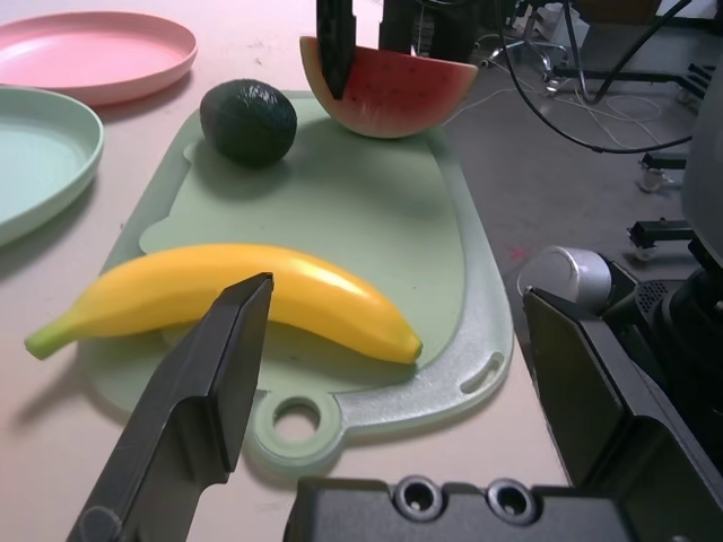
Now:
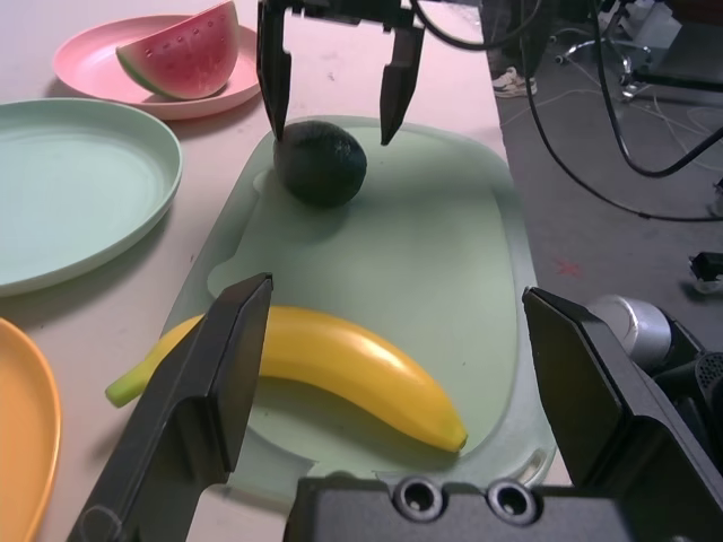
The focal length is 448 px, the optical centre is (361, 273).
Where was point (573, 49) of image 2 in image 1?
[496, 53]
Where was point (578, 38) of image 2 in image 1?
[500, 43]
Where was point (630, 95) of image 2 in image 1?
[554, 89]
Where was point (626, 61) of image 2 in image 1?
[545, 60]
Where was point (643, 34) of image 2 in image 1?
[557, 35]
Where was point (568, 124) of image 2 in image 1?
[501, 121]
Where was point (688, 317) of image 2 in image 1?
hidden
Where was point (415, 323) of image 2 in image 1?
[360, 258]
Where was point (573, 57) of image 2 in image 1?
[497, 60]
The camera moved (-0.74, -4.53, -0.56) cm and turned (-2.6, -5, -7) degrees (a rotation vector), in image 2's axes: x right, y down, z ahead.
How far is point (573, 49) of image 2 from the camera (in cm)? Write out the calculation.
Match in image 1: (496, 53)
Lens distortion: small
Without the rotation = (496, 53) rotated by (2.6, 5, 7) degrees = (573, 41)
Parallax in y = 41 - 49 = -8 px, too small to triangulate
Estimated depth ≈ 244.1 cm
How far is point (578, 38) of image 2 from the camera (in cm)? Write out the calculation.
Match in image 1: (500, 43)
Lens distortion: small
Without the rotation = (500, 43) rotated by (2.6, 5, 7) degrees = (579, 30)
Parallax in y = 30 - 38 = -8 px, too small to triangulate
Estimated depth ≈ 261.0 cm
